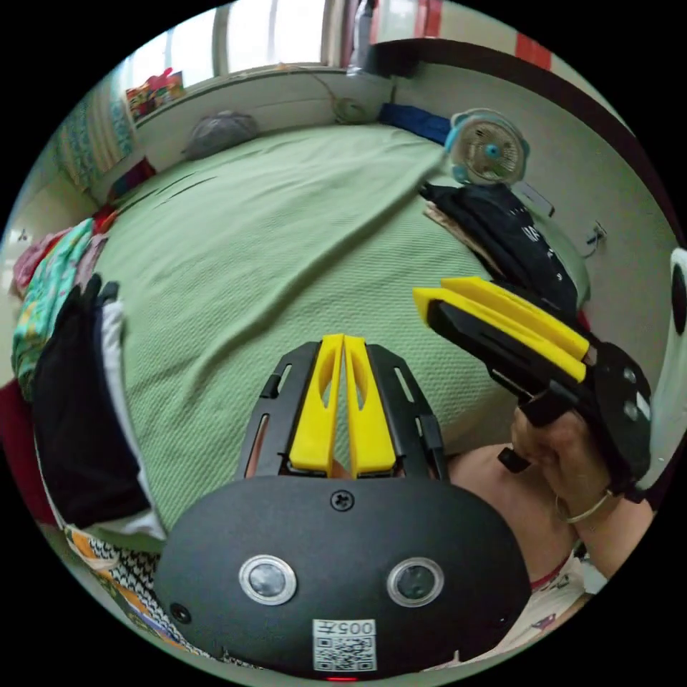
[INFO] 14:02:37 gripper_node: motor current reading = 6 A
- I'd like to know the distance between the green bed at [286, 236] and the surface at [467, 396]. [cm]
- ~41.7 cm
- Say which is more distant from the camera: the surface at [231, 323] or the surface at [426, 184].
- The surface at [426, 184]
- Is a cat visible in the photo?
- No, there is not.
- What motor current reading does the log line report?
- 6 A
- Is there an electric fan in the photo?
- Yes, there is.
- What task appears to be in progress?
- Apparently sorting or folding clothes.
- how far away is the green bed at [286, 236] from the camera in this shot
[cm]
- ~34.2 cm
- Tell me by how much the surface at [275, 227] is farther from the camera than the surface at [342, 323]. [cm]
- ~6.9 cm
